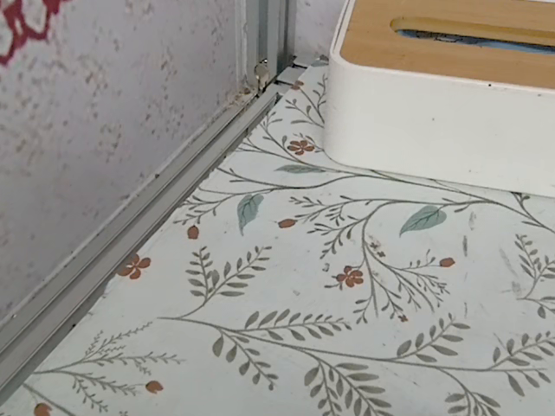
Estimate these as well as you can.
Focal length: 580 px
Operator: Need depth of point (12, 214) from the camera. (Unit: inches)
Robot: 11.8
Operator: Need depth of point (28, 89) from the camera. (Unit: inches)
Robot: 11.5
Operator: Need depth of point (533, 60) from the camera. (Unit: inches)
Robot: 12.1
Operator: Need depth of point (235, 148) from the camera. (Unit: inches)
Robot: 14.7
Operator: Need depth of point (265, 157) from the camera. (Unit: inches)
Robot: 13.9
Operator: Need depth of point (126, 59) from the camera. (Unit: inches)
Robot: 13.8
